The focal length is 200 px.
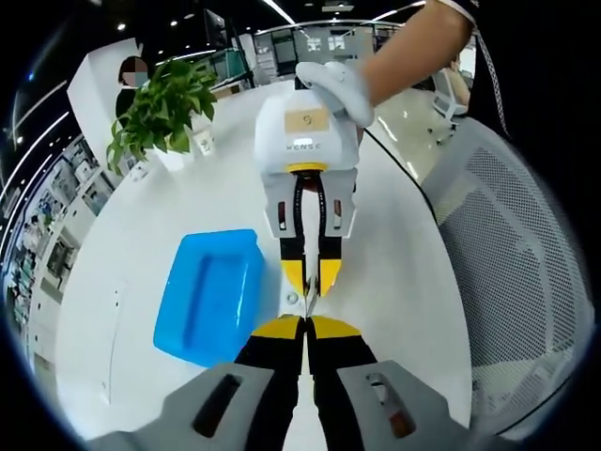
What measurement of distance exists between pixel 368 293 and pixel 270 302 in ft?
0.390

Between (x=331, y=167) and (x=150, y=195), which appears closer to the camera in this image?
(x=331, y=167)

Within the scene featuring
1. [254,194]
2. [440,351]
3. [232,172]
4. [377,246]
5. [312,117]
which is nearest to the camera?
[312,117]

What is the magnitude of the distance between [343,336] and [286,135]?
108mm

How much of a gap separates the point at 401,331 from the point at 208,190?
17.62 inches

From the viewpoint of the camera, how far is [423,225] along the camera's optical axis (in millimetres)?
259

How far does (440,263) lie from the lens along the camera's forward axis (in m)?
0.217

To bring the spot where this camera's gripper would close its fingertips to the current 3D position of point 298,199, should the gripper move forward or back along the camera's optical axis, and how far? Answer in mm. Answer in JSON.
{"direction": "forward", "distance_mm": 65}

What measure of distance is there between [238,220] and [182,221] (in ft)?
0.466

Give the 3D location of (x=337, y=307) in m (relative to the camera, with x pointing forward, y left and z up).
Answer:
(0.213, -0.039, -0.094)

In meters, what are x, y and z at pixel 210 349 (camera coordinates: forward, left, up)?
(0.193, 0.116, -0.153)

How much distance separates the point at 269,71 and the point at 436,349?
6166 mm

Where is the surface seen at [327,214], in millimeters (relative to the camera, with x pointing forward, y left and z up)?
(177, -21, 10)

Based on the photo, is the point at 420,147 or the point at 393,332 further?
the point at 420,147

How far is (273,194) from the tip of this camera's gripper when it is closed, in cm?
11.2

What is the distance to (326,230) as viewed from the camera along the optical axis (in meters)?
0.180

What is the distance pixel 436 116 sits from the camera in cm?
223.0

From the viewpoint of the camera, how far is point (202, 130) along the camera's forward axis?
492 mm

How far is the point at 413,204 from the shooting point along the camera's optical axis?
289 mm

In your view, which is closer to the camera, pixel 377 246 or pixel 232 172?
pixel 377 246

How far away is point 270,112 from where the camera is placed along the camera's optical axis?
0.355 ft

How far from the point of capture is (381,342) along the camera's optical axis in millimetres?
177

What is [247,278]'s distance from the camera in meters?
0.208

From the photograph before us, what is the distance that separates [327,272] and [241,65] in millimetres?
1794

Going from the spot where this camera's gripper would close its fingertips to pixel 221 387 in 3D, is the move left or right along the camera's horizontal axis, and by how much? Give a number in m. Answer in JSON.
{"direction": "left", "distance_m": 0.030}

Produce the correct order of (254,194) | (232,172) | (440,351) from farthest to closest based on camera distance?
1. (232,172)
2. (254,194)
3. (440,351)

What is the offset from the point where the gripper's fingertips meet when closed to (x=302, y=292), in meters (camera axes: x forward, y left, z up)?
(0.079, 0.005, -0.009)
